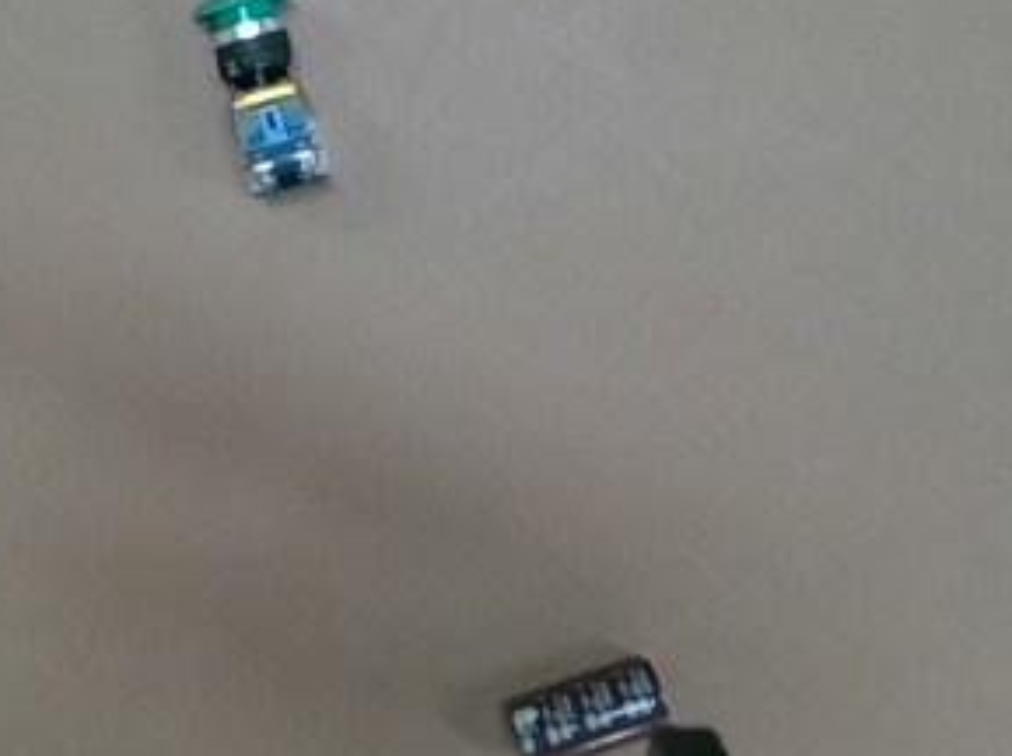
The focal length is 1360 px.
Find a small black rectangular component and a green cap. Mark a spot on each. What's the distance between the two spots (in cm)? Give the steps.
Small black rectangular component: at (590, 715), depth ≈ 54.4 cm
Green cap: at (253, 1), depth ≈ 52.2 cm
Gap in the image plane ≈ 31.3 cm
Depth gap = 54.4 - 52.2 = 2.2 cm
Total distance = √(gap in the image plane² + depth gap²) = √(31.3² + 2.2²) = 31.4 cm
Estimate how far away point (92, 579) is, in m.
0.566
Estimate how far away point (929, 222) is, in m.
0.547
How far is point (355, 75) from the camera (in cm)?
54.8
